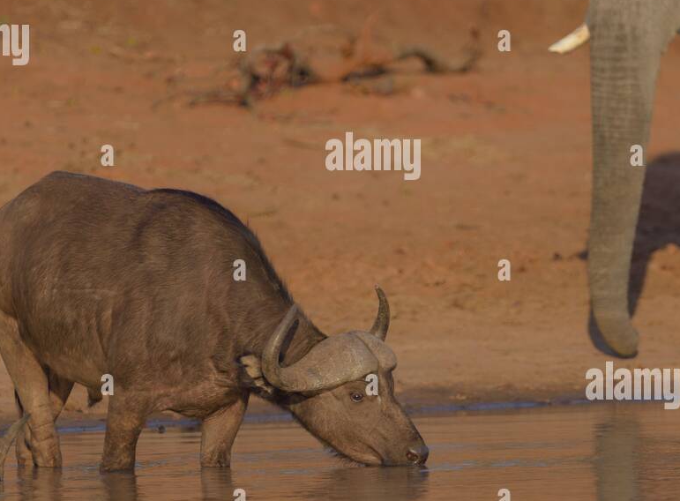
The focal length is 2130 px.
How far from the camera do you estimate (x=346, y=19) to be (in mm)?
22557

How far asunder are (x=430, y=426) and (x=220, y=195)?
18.1ft

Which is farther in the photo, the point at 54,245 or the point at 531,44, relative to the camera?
the point at 531,44

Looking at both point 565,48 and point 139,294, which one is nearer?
point 139,294

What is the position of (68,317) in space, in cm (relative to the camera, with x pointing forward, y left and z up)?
(989, 125, -31)

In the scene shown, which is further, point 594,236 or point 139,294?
point 594,236

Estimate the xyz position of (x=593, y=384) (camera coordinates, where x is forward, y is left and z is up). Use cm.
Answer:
(1310, -155, -82)

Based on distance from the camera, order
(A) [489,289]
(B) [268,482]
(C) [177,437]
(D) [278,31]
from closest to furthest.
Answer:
(B) [268,482]
(C) [177,437]
(A) [489,289]
(D) [278,31]

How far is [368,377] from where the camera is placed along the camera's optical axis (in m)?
9.38

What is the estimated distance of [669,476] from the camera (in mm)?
9460

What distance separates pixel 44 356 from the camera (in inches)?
400

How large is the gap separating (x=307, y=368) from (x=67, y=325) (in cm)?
126

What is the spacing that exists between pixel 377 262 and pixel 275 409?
3.18m

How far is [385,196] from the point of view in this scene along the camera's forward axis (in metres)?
17.1

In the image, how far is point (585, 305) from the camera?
1517 centimetres

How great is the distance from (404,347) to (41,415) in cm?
414

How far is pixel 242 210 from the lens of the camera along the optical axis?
16480mm

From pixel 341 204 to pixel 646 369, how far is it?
4009mm

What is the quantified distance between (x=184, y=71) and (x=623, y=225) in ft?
27.8

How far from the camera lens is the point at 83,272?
32.4 feet

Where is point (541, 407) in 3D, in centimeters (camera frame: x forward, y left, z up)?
(1256, -119, -93)

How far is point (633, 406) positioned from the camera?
41.1 feet

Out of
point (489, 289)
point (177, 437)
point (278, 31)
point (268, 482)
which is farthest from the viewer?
point (278, 31)
